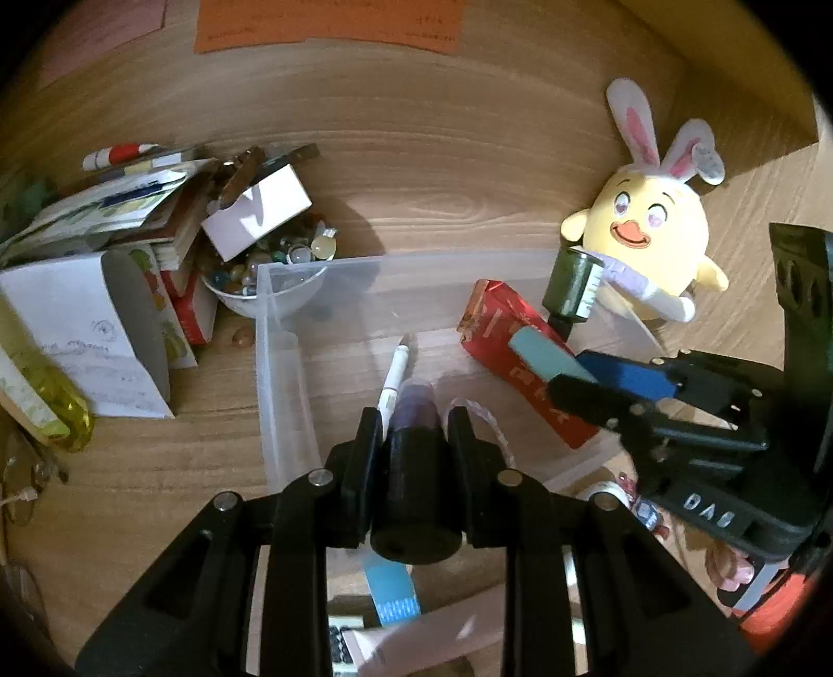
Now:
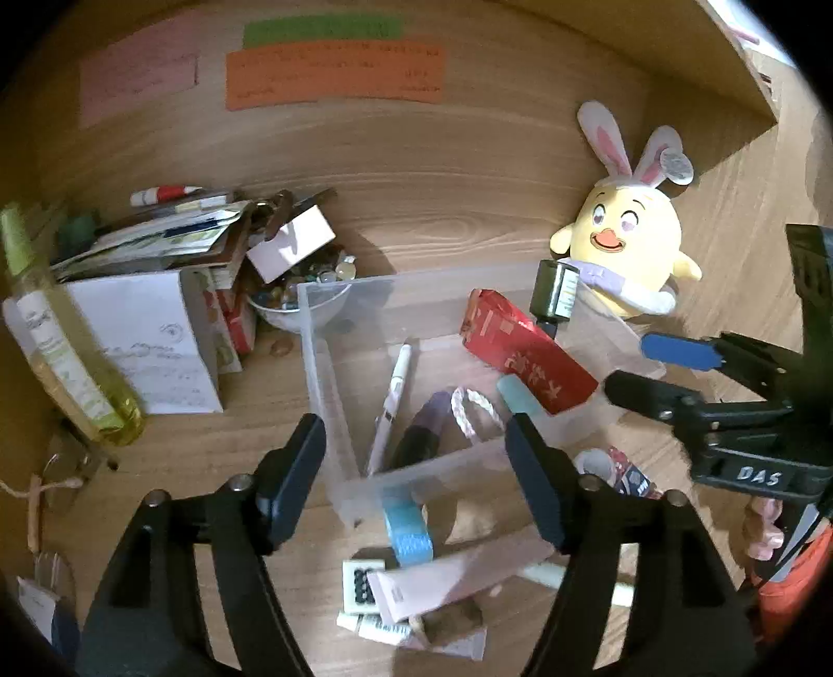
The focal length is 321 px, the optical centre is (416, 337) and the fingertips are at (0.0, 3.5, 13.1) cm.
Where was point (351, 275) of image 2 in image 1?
[330, 253]
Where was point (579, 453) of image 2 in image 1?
[591, 484]
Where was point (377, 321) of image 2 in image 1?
[360, 308]
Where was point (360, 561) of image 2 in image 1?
[334, 616]
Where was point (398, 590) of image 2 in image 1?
[379, 652]
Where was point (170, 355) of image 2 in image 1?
[107, 356]
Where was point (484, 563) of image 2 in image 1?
[475, 618]
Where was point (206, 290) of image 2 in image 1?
[149, 271]
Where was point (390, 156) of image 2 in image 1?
[387, 112]
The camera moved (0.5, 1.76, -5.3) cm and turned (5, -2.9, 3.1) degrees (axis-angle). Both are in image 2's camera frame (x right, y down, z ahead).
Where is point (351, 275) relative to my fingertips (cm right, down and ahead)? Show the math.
Match in image 1: (330, 253)
Lens distortion: too large to triangulate
Depth: about 28.9 cm
Right of the camera: about -6.0 cm
Down from the camera: about -5.7 cm
Offset = (right, down, depth) - fingertips = (-6.0, -5.7, 28.9) - (0.0, 3.5, 13.1) = (-6.0, -9.2, 15.8) cm
If I closed now, would that point be between the fingertips? no
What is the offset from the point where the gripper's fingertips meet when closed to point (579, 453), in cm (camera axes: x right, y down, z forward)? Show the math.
Match in image 1: (591, 484)
Lens distortion: too large to triangulate
Depth: about 22.8 cm
Right of the camera: about 13.4 cm
Down from the camera: about 9.5 cm
Offset = (right, down, depth) - fingertips = (13.4, 9.5, 22.8) - (0.0, 3.5, 13.1) = (13.4, 6.0, 9.7) cm
If I closed now, would that point be between the fingertips? no
